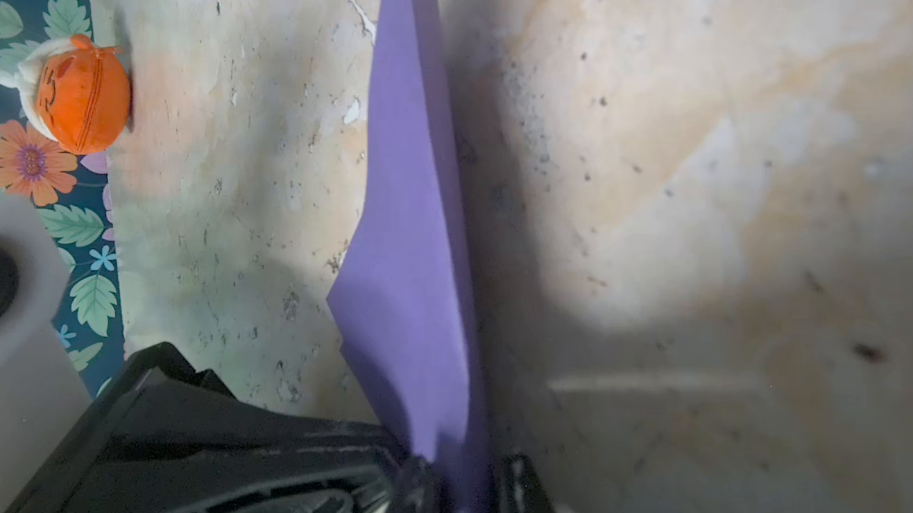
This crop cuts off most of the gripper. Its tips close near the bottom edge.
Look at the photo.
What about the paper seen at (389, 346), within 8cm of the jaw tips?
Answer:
Yes.
